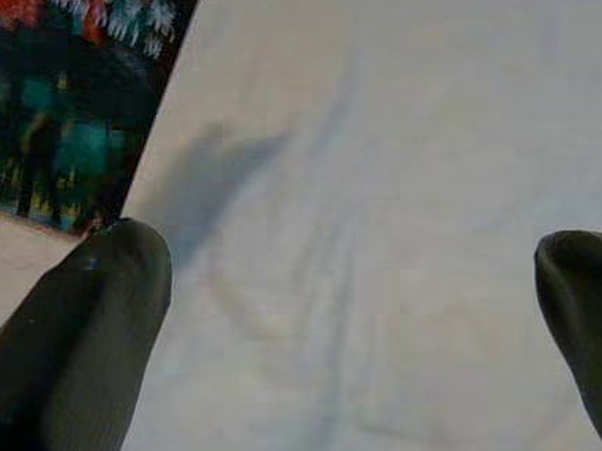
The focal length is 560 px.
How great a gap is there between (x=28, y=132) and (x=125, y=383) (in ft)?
0.755

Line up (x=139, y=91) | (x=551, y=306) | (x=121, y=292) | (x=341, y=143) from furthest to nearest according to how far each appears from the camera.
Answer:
(x=341, y=143) > (x=139, y=91) > (x=551, y=306) > (x=121, y=292)

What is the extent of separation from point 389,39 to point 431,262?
1.039 ft

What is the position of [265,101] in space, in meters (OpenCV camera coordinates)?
(-0.032, -0.110, 0.497)

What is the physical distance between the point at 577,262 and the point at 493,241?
226 mm

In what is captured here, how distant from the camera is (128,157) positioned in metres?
0.308

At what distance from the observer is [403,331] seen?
0.903ft

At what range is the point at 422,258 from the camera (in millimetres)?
308

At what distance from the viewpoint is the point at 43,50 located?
0.274 m

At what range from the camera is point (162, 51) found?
0.317 metres

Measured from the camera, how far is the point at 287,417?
0.258 m

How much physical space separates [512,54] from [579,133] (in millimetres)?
136

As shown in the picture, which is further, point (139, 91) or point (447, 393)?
point (139, 91)

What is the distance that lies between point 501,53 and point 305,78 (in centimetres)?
17.5

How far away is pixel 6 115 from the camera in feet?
0.872

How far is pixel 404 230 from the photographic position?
1.076ft

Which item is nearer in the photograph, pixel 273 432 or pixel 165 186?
pixel 273 432

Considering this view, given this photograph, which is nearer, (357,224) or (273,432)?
(273,432)

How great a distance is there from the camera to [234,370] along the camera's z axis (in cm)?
28.1

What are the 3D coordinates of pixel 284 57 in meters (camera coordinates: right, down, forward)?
(-0.017, -0.172, 0.567)

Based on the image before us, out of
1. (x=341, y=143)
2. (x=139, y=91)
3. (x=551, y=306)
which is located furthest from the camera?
(x=341, y=143)

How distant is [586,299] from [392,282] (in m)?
0.215

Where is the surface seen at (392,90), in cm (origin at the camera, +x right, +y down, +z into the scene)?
(7.7, -11.3, 46.4)
